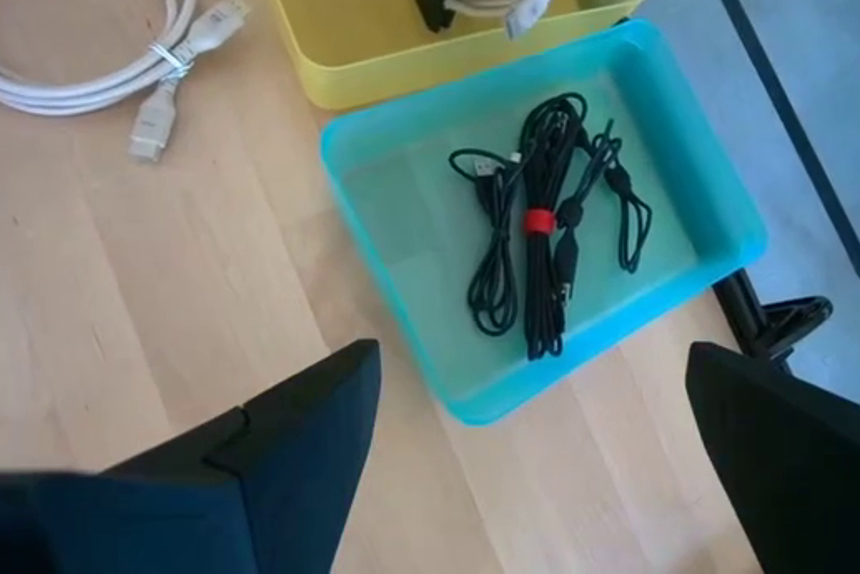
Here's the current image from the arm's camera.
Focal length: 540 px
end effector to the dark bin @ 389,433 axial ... Not found.
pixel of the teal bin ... 689,192
